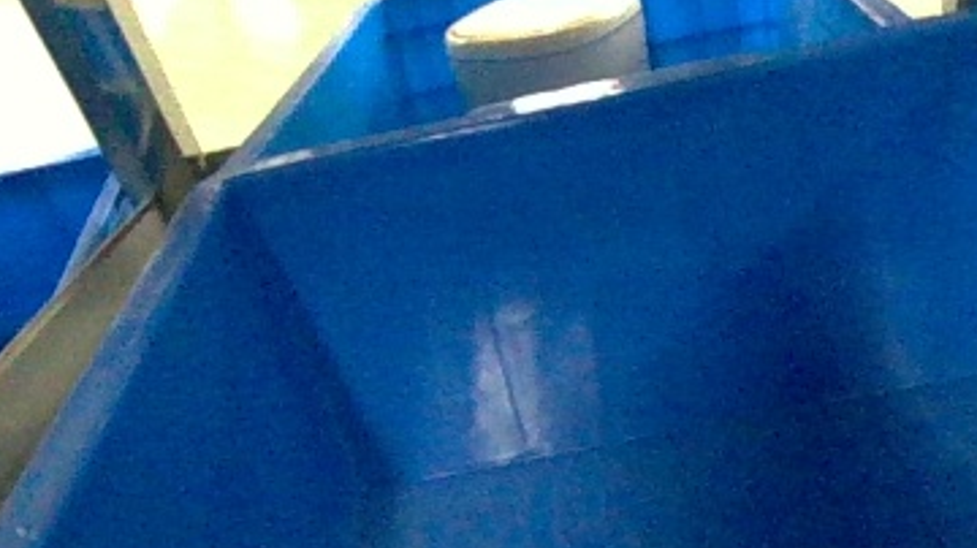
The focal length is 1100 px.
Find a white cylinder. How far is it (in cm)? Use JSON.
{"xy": [538, 39], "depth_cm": 75.5}
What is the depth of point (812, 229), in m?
0.474
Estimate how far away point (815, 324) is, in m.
0.499
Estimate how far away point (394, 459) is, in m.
0.534
